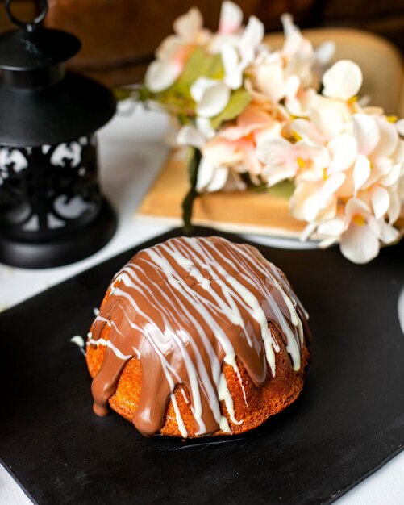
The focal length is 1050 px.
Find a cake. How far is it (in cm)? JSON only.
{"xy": [197, 340], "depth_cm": 72.0}
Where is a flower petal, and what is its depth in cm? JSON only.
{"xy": [231, 67], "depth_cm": 89.5}
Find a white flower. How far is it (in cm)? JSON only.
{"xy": [176, 51], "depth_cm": 95.9}
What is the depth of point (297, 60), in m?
0.881
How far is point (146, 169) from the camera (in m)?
1.036
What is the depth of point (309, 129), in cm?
84.0
